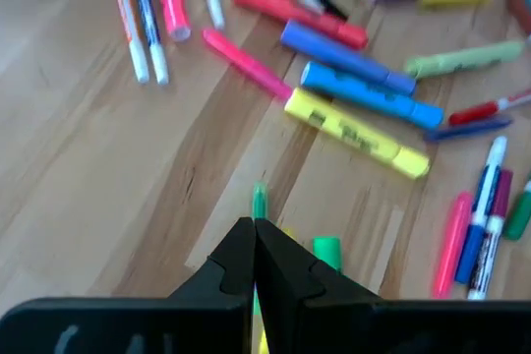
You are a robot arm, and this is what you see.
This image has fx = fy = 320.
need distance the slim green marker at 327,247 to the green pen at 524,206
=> 17.8cm
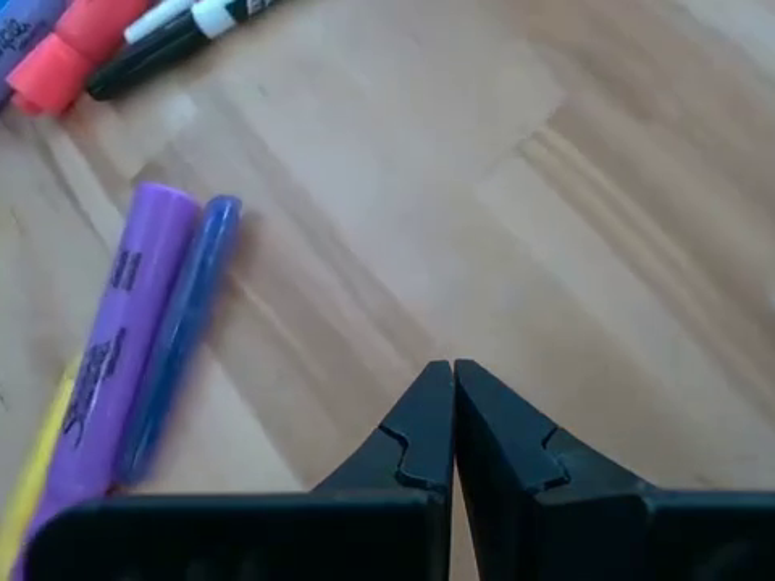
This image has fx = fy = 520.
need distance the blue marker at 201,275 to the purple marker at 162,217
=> 2.1cm
